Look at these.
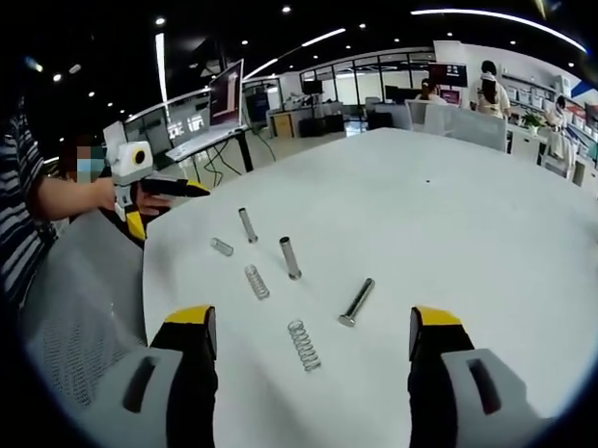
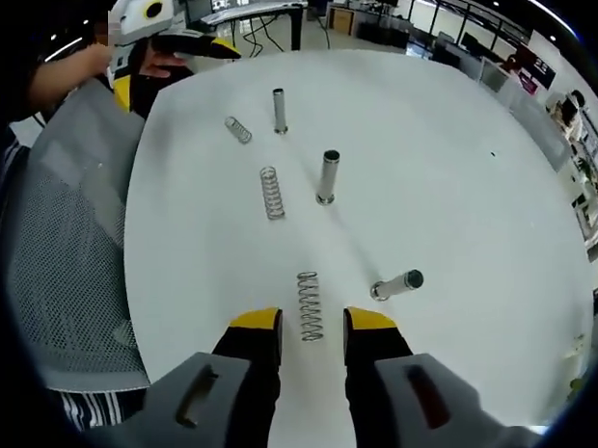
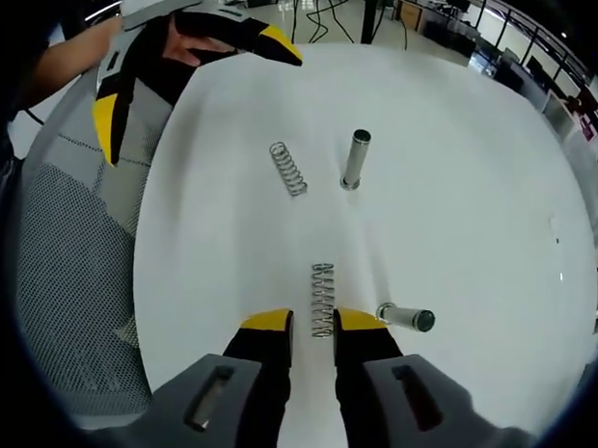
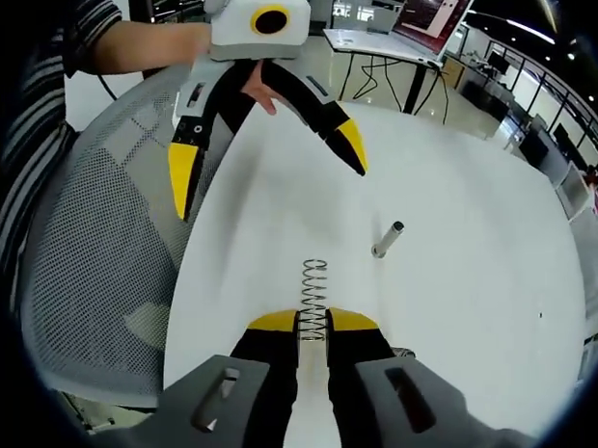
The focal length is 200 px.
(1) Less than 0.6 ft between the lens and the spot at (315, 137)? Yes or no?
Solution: no
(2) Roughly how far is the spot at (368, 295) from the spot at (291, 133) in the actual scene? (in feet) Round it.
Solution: 1
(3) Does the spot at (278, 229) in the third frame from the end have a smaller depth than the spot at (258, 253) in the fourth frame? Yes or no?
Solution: yes
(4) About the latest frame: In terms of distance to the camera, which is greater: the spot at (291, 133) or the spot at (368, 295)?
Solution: spot at (291, 133)
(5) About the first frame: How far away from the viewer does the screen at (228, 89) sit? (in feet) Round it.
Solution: 2
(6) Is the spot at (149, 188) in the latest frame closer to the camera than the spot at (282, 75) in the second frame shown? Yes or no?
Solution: yes
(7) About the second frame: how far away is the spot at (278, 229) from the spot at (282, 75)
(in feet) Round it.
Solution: 1
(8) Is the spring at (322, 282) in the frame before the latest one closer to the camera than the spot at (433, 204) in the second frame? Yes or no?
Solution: yes
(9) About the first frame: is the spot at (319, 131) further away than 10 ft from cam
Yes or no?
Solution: yes
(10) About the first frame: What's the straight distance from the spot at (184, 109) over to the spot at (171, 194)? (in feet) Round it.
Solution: 18
